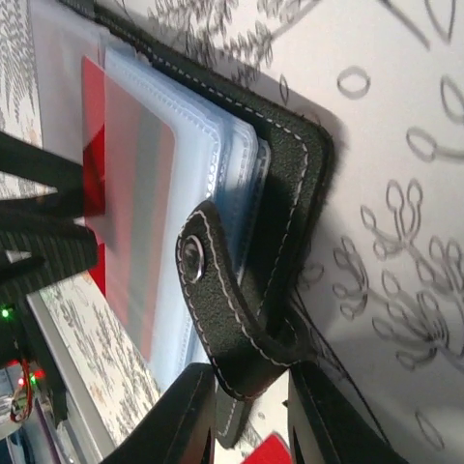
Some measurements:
Q: Which half of the photo should I crop off to keep the red VIP card at (129, 137), left or right?
A: right
Q: To blur out the red VIP card at (129, 137) for privacy, which half of the image can stay sharp, left or right?
A: right
